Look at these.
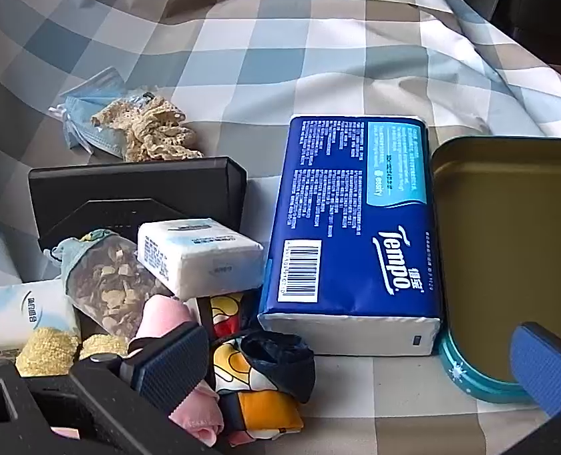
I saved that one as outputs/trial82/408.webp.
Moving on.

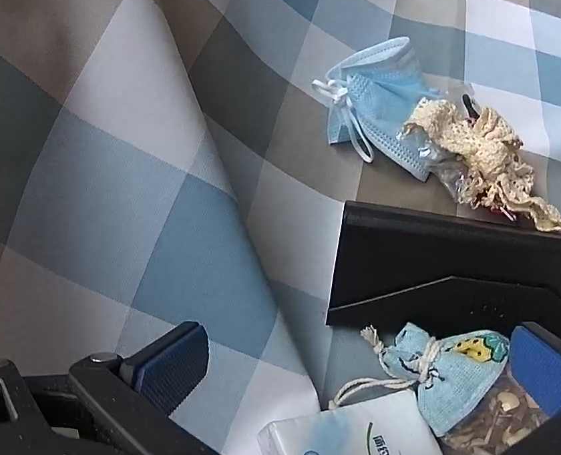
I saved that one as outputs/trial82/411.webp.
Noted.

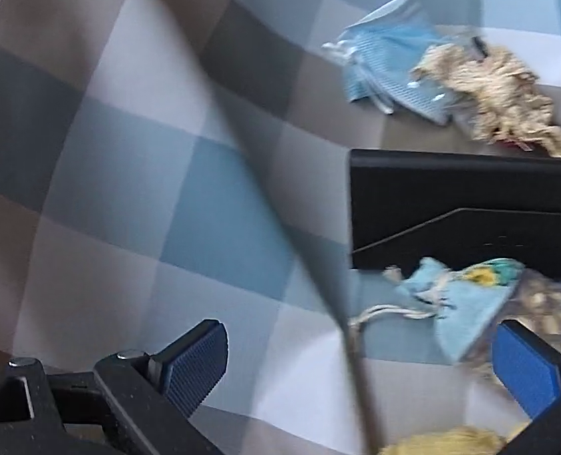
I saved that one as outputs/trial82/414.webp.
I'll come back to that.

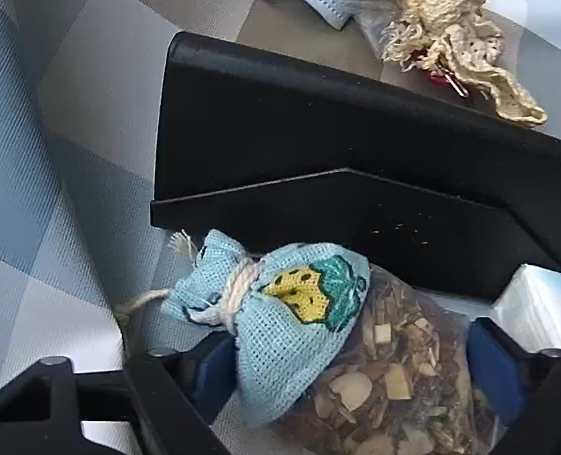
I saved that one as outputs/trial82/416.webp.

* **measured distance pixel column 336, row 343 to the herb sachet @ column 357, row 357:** 0.9 centimetres
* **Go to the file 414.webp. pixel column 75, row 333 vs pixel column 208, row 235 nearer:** Pixel column 75, row 333
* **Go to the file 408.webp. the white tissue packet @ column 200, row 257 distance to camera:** 25.5 centimetres
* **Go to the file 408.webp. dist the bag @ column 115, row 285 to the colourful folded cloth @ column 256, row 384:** 11.5 centimetres
